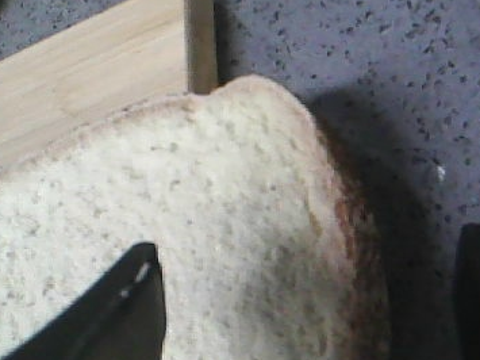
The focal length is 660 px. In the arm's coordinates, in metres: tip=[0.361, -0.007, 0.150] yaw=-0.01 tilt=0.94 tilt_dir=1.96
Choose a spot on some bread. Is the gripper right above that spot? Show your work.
Bread: at (226, 177)
Going straight down, the gripper lands at: (364, 302)
Gap right in the picture ≈ -0.032 m
Gap up in the picture ≈ 0.032 m
Picture right, in the arm's axes = (cos(yaw), sin(yaw)) = (cos(-0.01), sin(-0.01)) = (1.000, -0.010)
Picture up, in the arm's axes = (-sin(yaw), cos(yaw)) = (0.010, 1.000)
Move = gap right · picture right + gap up · picture up = -0.032 · (1.000, -0.010) + 0.032 · (0.010, 1.000) = (-0.032, 0.032) m
New position = tip + move = (0.361, -0.007) + (-0.032, 0.032) = (0.329, 0.025) m
Distance to move = √((-0.032)² + 0.032²) = 0.045 m
Lined up (within 0.02 m)? 0.045 ≥ 0.02, so no
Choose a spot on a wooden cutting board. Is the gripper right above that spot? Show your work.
Wooden cutting board: at (148, 46)
Going straight down, the gripper lands at: (364, 302)
Gap right in the picture ≈ -0.077 m
Gap up in the picture ≈ 0.091 m
Picture right, in the arm's axes = (cos(yaw), sin(yaw)) = (cos(-0.01), sin(-0.01)) = (1.000, -0.010)
Picture up, in the arm's axes = (-sin(yaw), cos(yaw)) = (0.010, 1.000)
Move = gap right · picture right + gap up · picture up = -0.077 · (1.000, -0.010) + 0.091 · (0.010, 1.000) = (-0.076, 0.092) m
New position = tip + move = (0.361, -0.007) + (-0.076, 0.092) = (0.285, 0.085) m
Distance to move = √((-0.076)² + 0.092²) = 0.119 m
Lined up (within 0.02 m)? 0.119 ≥ 0.02, so no
